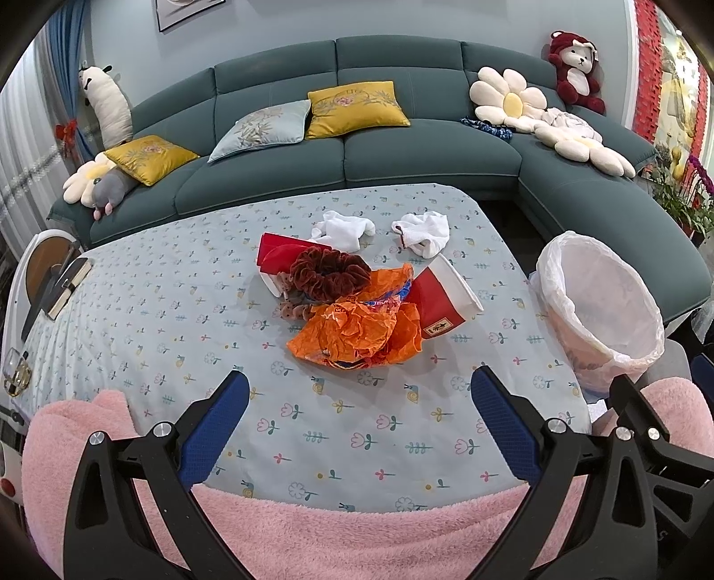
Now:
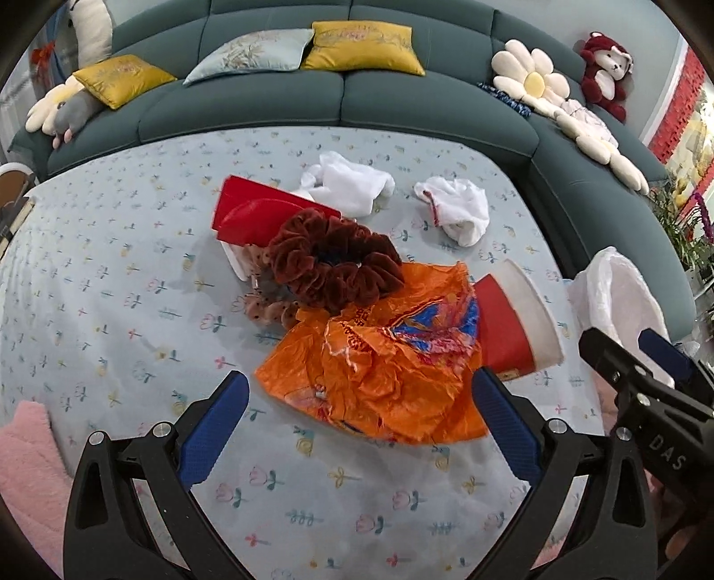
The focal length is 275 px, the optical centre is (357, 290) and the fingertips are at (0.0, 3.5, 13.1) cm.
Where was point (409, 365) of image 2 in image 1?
[364, 313]
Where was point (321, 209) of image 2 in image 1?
[319, 245]
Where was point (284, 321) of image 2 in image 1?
[304, 316]
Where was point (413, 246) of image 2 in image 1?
[389, 264]
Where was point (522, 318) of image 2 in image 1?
[446, 289]
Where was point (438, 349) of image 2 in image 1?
[380, 303]
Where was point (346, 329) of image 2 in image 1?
[335, 305]
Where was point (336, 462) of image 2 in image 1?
[338, 397]
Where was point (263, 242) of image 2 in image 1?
[288, 269]
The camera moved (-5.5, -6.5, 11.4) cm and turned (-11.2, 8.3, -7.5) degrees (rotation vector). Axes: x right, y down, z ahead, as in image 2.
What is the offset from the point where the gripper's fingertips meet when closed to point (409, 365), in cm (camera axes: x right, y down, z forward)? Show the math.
In image 1: (364, 313)
Lens distortion: small
Without the rotation = (364, 313) rotated by (11.2, -8.3, 7.5) degrees = (324, 257)
Parallax in y = 257 − 365 = -108 px
Pixels from centre = 257 − 290 = -33 px
Depth = (focal length × move down − pixels from centre × move ahead) ÷ parallax = (275 × (-6.5) − (-33) × 11.4) ÷ (-108) = (-1787.5 − (-376.2)) ÷ (-108) = -1411.3 ÷ (-108) = 13.1 cm
Right of the camera = (x − centre x) × depth ÷ focal length = (409 − 357) × 13.1 ÷ 275 = 2.5 cm
Down from the camera = (y − centre y) × depth ÷ focal length = (365 − 290) × 13.1 ÷ 275 = 3.6 cm
From the fingertips = (right, down, depth) − fingertips = (2.5, 3.6, 13.1) − (0.0, 3.5, 13.1) = (2.5, 0.1, 0.0) cm
Between the fingers? maybe
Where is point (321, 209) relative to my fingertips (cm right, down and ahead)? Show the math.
In image 1: (319, 245)
Lens distortion: small
Without the rotation = (319, 245) rotated by (11.2, -8.3, 7.5) degrees = (284, 177)
Parallax in x = 284 − 321 = -37 px
Pixels from centre = 284 − 357 = -73 px
Depth = (focal length × move right − pixels from centre × move ahead) ÷ parallax = (275 × (-5.5) − (-73) × 11.4) ÷ (-37) = (-1512.5 − (-832.2)) ÷ (-37) = -680.3 ÷ (-37) = 18.4 cm
Right of the camera ≈ -2.5 cm
Down from the camera ≈ -5.6 cm
From the fingertips = (right, down, depth) − fingertips = (-2.5, -5.6, 18.4) − (0.0, 3.5, 13.1) = (-2.5, -9.1, 5.3) cm
Between the fingers? no
